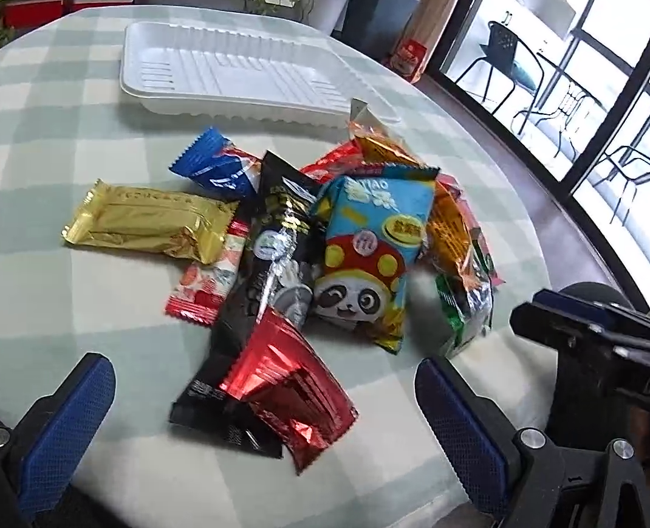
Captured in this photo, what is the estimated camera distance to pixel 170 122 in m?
0.281

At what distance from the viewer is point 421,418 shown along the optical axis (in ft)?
0.634

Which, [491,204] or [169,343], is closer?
[169,343]

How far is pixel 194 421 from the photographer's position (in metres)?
0.137

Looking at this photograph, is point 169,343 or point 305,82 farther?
point 305,82

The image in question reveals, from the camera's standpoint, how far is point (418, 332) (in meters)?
0.234

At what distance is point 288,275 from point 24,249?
0.150 metres

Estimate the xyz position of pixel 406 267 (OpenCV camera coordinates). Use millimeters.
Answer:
(42, 2, 190)

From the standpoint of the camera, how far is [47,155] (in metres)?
0.207

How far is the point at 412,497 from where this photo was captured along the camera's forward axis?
0.530ft

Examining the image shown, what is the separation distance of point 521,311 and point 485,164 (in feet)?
1.193

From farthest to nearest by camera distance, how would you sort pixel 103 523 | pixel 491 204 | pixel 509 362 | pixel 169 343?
pixel 491 204 > pixel 509 362 > pixel 169 343 > pixel 103 523

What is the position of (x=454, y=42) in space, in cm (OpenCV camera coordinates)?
(113.4, -176.6, 256.9)

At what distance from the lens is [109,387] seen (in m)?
0.098

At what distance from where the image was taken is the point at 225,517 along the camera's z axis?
12.7 cm

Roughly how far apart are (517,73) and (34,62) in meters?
3.165

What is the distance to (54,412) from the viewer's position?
66 millimetres

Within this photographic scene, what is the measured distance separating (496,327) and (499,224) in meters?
0.155

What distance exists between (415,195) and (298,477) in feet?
0.492

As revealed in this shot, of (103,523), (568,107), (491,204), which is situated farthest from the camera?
(568,107)

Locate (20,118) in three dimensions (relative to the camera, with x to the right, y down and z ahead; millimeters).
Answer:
(-247, -123, 219)

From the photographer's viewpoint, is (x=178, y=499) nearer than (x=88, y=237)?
Yes

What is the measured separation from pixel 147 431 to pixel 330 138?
300 mm
